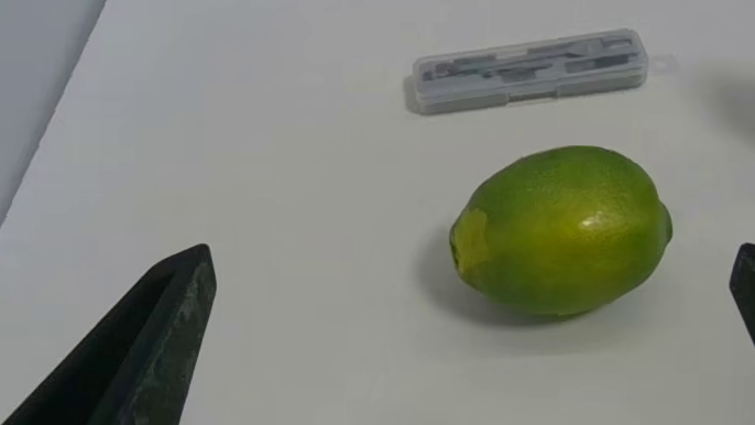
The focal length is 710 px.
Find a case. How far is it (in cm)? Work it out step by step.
Pixel: (528, 69)
Edges: (407, 88), (648, 56)
Apparent span = sqrt((648 - 407)**2 + (88 - 56)**2) = 243 px
Actual span ~ 13.1 cm
Distance = focal length * actual span / apparent span = 710 * 13.1 / 243 = 38.3 cm
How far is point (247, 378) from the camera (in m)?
0.300
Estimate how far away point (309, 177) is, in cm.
37.1
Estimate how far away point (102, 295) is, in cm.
33.9
